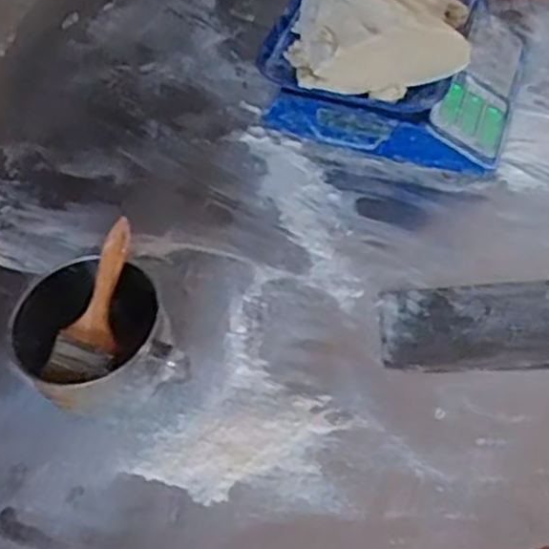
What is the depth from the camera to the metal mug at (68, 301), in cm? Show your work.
Edges: (11, 353), (184, 354)
True span parallel to the image plane ~ 17.6 cm
Span in the image = sqrt((184 - 11)**2 + (354 - 353)**2) = 173 px
Focal length ~ 760 px
Depth = focal length * true span / span in the image = 760 * 17.6 / 173 = 77.3 cm
